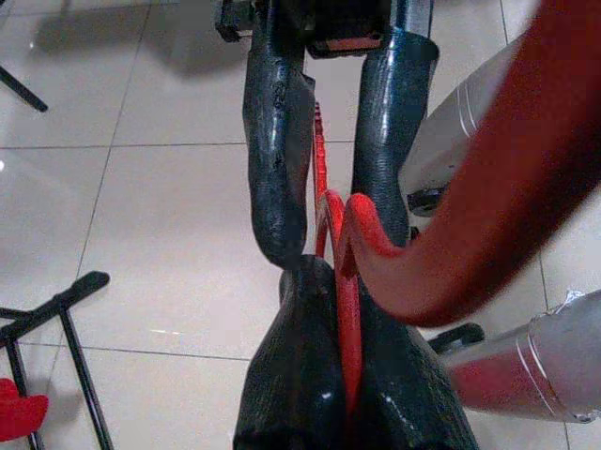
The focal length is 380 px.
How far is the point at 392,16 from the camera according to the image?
0.102m

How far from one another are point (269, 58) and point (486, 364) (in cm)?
39.4

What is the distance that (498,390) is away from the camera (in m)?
0.377

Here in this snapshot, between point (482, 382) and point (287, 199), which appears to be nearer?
point (287, 199)

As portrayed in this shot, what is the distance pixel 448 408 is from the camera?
0.058m

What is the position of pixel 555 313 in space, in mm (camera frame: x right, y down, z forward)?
(225, 73, 336)

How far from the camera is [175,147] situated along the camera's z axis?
0.968 meters

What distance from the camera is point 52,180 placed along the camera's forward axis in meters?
0.980

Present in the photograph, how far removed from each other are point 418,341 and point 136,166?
3.349 feet

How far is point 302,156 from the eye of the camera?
107mm

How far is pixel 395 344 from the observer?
6.3 centimetres

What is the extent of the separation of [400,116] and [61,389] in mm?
986

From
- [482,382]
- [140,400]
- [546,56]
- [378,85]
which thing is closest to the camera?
[546,56]

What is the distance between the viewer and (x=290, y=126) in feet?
0.345

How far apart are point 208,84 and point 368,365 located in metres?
1.071

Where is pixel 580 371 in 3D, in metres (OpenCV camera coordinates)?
(0.219, 0.110, 0.297)

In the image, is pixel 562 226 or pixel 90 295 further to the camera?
pixel 90 295

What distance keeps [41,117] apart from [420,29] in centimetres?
123.5

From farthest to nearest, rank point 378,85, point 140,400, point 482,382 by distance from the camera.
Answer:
point 140,400 → point 482,382 → point 378,85

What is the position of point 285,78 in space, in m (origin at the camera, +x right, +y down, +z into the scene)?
(-0.005, -0.044, 0.108)

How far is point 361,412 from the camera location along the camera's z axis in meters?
0.058

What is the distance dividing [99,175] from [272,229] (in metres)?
1.025
